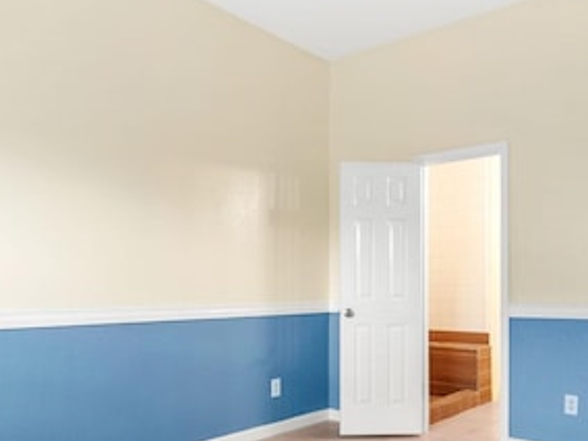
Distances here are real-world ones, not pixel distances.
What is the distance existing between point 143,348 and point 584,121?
9.76ft

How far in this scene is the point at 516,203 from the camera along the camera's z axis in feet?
12.4

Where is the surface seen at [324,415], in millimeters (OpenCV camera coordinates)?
(244, 1566, 4484)

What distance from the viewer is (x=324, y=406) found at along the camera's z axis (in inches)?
177

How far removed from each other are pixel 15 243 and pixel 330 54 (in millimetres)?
2883

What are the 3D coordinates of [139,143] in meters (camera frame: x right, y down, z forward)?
(-0.89, -0.42, 3.47)

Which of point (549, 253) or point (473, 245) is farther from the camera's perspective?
point (473, 245)

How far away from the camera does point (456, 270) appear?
5835 millimetres

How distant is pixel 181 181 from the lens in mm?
3663

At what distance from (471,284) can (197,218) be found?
3.15 meters

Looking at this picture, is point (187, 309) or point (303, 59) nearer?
point (187, 309)

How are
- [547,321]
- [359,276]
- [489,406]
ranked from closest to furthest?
[547,321] → [359,276] → [489,406]

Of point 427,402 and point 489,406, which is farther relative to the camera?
point 489,406

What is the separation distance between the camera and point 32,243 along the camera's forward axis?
295 cm

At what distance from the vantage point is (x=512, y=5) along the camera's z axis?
3.93m

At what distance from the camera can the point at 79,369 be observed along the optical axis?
307 cm

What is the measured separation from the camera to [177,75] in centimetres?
372

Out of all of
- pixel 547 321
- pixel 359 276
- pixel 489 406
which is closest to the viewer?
pixel 547 321

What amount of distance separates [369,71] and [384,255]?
1.48 m

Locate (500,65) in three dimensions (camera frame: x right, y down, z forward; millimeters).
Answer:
(1371, -1006, 3955)

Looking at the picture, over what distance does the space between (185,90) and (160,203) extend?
0.75 metres

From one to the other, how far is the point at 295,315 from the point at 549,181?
1.99m

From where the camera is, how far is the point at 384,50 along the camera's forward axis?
15.1 feet
